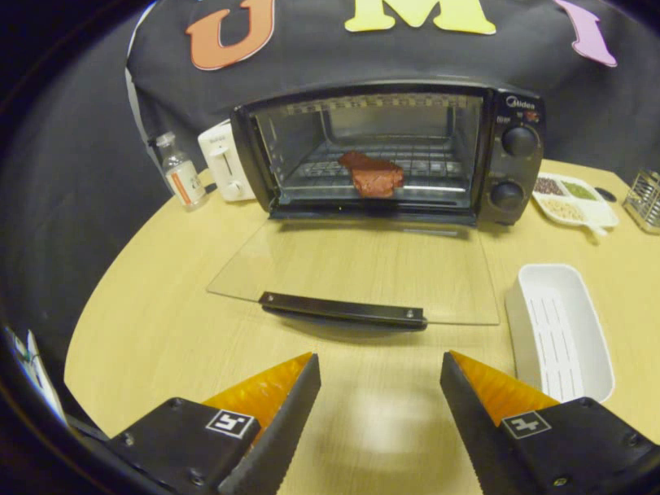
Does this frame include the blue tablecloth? no
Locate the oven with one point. (394,153)
